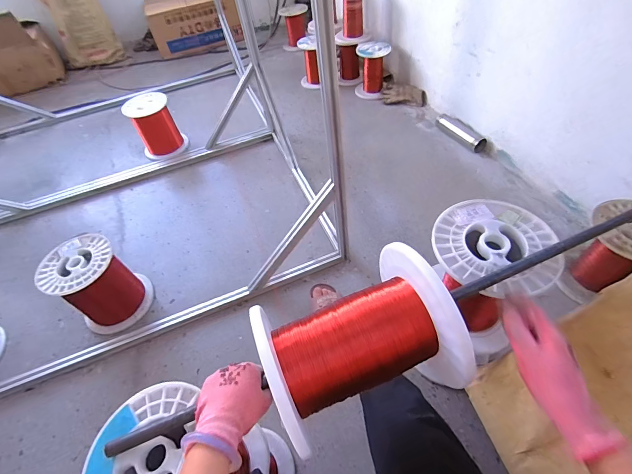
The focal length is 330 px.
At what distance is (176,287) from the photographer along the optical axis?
1.10m

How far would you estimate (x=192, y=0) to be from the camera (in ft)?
7.46

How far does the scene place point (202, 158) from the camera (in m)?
1.51

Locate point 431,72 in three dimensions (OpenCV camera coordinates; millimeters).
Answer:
(518, -742, 1472)

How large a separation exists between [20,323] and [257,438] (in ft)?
3.18

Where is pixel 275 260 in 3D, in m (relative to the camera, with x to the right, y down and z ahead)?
(-0.120, 0.068, 0.984)

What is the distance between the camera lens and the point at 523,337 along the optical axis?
0.38 metres

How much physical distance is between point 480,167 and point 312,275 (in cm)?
76.2

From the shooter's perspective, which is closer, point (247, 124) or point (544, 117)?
point (544, 117)

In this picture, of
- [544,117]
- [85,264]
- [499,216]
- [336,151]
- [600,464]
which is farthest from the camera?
[544,117]

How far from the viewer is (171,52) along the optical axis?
87.10 inches

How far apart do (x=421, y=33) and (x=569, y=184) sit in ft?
2.97

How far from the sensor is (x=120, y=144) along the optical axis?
1.66 metres

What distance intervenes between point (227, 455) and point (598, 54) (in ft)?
3.94

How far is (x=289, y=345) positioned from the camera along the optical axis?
1.401ft

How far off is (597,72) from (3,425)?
1.82m

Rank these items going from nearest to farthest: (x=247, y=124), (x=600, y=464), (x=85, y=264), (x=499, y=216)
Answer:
1. (x=600, y=464)
2. (x=499, y=216)
3. (x=85, y=264)
4. (x=247, y=124)

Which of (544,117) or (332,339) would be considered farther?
(544,117)

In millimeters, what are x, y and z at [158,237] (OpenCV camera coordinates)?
(-592, 0, 1257)

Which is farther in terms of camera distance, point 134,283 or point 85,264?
point 134,283

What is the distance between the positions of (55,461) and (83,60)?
2.41m

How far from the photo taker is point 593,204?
0.99 metres

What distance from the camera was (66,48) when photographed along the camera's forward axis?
2.17 m
